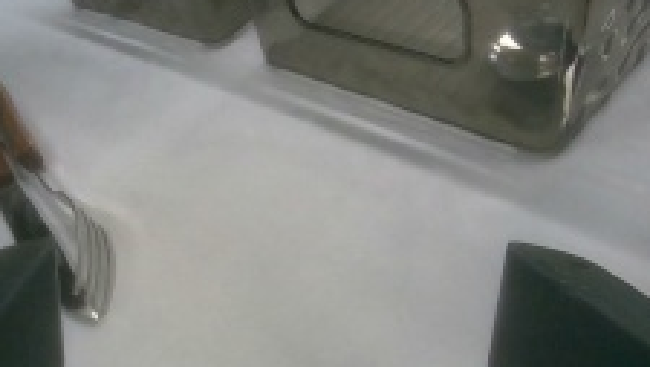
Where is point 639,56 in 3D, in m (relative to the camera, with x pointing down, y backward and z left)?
(-0.047, -0.265, -0.117)

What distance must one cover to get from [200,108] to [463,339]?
170 mm

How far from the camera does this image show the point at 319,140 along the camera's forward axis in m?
0.27

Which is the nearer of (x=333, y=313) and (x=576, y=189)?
(x=333, y=313)

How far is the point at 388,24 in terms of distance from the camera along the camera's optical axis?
0.25 meters

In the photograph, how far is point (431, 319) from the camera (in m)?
0.20

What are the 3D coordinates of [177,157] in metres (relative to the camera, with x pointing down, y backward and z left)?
(-0.012, -0.279, 0.067)

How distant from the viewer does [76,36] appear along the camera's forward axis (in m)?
0.38

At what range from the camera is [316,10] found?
0.27 metres

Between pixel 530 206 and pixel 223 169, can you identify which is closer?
pixel 530 206

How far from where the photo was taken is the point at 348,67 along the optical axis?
0.28 m

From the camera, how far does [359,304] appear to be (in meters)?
0.21

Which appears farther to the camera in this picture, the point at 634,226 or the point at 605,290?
the point at 634,226

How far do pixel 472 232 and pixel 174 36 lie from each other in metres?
0.21

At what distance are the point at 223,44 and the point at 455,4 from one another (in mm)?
149

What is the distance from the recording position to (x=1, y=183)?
278 mm

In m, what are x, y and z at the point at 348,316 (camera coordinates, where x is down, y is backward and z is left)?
(0.043, -0.206, -0.007)

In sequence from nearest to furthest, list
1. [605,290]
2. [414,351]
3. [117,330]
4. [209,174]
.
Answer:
[605,290] → [414,351] → [117,330] → [209,174]

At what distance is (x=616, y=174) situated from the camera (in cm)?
23.3

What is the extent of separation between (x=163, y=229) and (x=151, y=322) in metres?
0.04

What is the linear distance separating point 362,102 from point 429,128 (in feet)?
0.11

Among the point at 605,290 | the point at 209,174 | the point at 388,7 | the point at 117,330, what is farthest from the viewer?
the point at 209,174

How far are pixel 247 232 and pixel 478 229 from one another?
82mm
